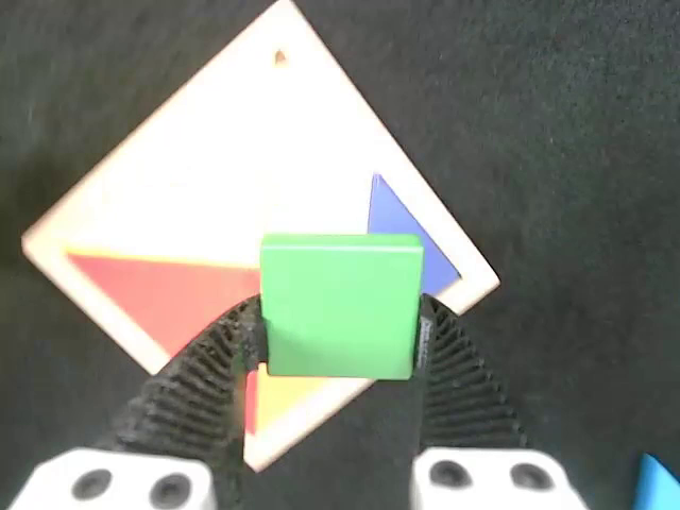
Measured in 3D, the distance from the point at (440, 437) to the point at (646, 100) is 15 centimetres.
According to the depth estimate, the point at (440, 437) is 9 centimetres from the camera.
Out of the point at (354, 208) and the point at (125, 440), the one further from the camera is the point at (354, 208).
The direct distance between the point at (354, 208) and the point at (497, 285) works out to 6 centimetres.
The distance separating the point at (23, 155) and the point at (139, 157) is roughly 4 centimetres.
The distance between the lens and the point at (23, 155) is 17 centimetres.
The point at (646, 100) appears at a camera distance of 17 centimetres.
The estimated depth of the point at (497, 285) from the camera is 19 centimetres.
